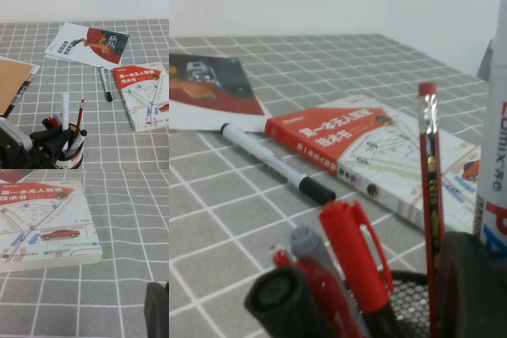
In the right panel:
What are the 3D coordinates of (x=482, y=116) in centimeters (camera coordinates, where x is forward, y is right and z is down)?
(61.2, 20.5, -7.4)

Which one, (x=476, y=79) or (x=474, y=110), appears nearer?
(x=474, y=110)

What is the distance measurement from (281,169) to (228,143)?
71 millimetres

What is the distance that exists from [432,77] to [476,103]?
0.10 meters

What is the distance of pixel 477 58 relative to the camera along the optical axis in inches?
47.44

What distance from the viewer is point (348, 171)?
0.39 meters

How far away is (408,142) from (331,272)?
353 mm

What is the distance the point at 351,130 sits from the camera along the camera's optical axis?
1.501ft

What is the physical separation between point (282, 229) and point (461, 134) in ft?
1.01

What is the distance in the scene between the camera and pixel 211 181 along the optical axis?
0.36 m

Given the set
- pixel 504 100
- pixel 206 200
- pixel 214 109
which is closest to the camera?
pixel 504 100

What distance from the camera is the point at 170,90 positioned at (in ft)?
1.58

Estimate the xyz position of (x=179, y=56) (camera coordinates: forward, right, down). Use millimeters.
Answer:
(571, -211, -149)

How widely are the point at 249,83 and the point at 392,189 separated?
272 mm

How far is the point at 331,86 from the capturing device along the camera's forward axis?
59.6cm

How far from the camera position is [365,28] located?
87.5 centimetres

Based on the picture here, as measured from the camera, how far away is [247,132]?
442 mm

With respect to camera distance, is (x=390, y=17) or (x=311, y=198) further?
(x=390, y=17)

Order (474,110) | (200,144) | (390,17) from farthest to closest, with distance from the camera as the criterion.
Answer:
(390,17), (474,110), (200,144)

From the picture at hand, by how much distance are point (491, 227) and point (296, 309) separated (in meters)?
0.05

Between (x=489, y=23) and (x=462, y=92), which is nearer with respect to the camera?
(x=462, y=92)

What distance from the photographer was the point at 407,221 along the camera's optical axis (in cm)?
36.2

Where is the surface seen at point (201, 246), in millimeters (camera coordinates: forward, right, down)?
(293, -94, 54)
